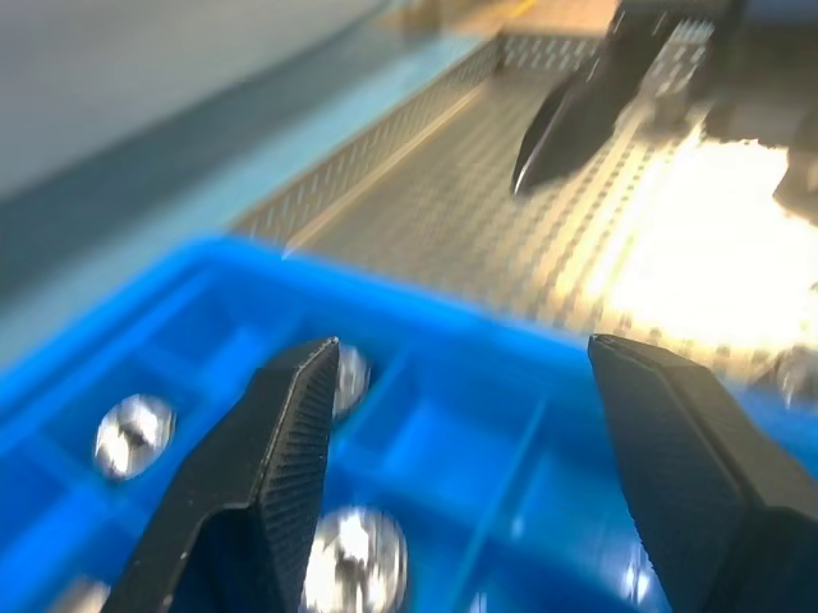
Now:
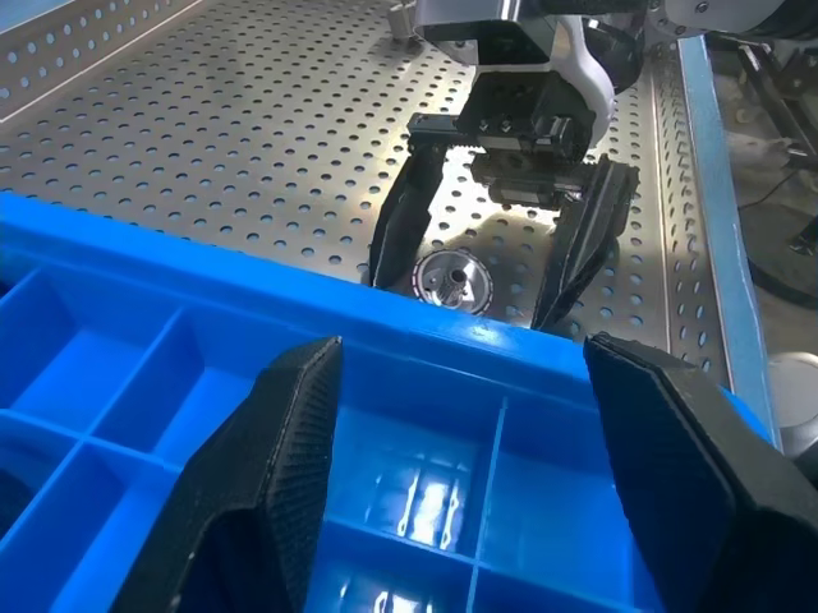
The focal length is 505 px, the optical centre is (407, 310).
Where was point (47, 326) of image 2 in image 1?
[408, 397]
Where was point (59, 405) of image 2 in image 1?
[421, 474]
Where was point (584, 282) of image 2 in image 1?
out of view
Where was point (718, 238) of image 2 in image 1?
out of view
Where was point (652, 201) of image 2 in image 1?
out of view
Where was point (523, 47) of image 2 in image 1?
out of view
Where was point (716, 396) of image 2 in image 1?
on the gripper
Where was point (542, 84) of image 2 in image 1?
out of view
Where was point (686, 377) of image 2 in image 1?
on the gripper
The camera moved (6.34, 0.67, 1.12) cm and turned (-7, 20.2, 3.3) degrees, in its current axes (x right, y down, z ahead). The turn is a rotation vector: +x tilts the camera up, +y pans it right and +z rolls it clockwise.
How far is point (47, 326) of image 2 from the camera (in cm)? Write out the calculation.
Match in image 1: (408, 397)
Lens distortion: small
Without the rotation = (408, 397) rotated by (7, -20.2, -3.3) degrees = (227, 342)
Parallax in x = 227 - 47 = 180 px
Pixels from centre = 227 - 407 = -180 px
Depth = (focal length × move right - pixels from centre × move ahead) / parallax = (505 × 6.34 - (-180) × 1.12) / 180 = (3201.7 - (-201.6)) / 180 = 3403.3 / 180 = 18.9 cm
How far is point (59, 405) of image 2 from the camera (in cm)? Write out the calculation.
Match in image 1: (421, 474)
Lens distortion: small
Without the rotation = (421, 474) rotated by (7, -20.2, -3.3) degrees = (247, 418)
Parallax in x = 247 - 59 = 188 px
Pixels from centre = 247 - 407 = -160 px
Depth = (focal length × move right - pixels from centre × move ahead) / parallax = (505 × 6.34 - (-160) × 1.12) / 188 = (3201.7 - (-179.2)) / 188 = 3380.9 / 188 = 18.0 cm
